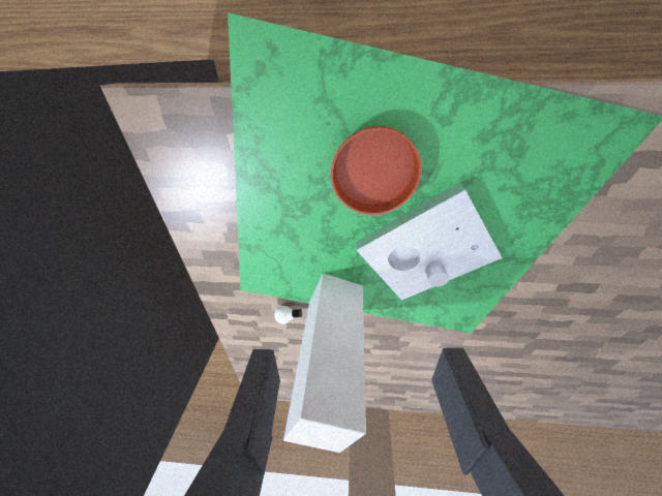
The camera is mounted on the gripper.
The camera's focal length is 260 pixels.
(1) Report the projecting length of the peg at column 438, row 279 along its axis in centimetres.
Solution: 2
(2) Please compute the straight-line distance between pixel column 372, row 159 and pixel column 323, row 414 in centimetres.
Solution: 26
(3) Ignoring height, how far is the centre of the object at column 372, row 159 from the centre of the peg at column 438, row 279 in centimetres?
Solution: 15
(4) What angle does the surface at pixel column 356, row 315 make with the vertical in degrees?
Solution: 0
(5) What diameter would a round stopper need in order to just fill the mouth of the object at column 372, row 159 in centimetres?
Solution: 9
